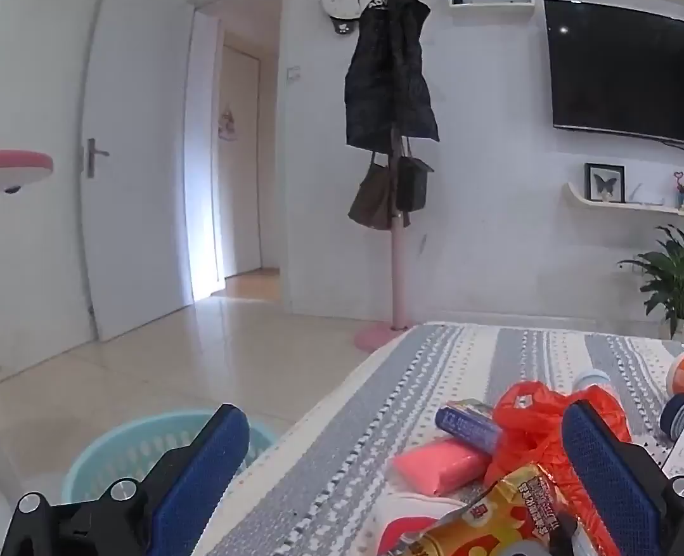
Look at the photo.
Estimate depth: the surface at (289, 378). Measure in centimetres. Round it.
133
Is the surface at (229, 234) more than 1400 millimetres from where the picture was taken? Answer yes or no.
yes
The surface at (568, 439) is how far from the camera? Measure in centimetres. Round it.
9
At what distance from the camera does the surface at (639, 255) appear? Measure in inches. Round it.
47
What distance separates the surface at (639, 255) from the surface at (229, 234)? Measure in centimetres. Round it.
288
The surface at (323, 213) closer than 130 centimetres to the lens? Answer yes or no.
no
